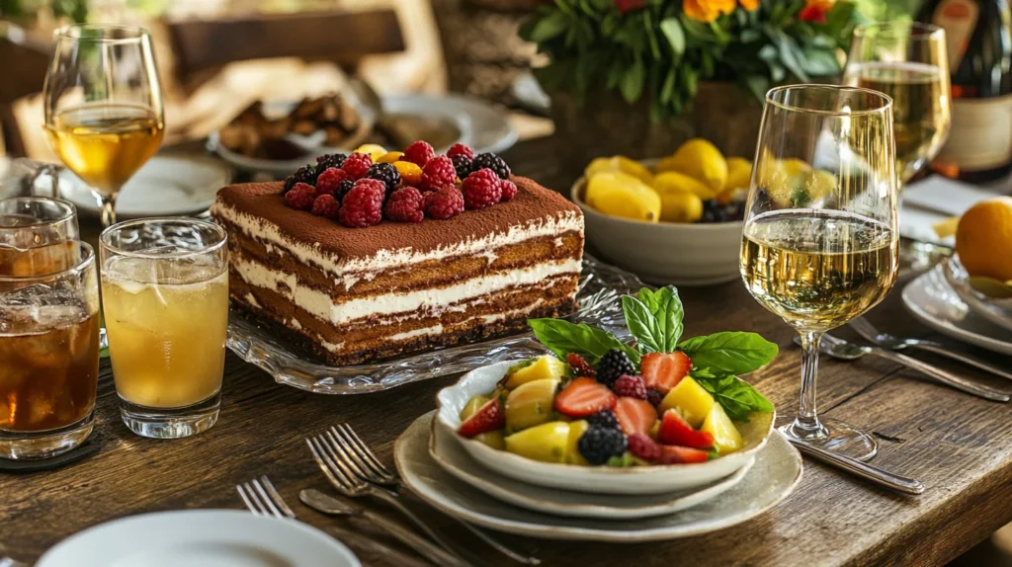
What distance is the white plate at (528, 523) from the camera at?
It's about 0.944 meters away.

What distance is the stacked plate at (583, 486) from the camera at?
It's about 0.944 meters away.

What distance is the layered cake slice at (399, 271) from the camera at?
It's about 1.184 meters away.

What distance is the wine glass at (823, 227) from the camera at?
It's about 1.044 meters away.

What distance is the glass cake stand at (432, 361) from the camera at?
It's about 1.167 meters away.

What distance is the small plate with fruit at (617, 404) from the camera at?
It's about 0.968 meters away.

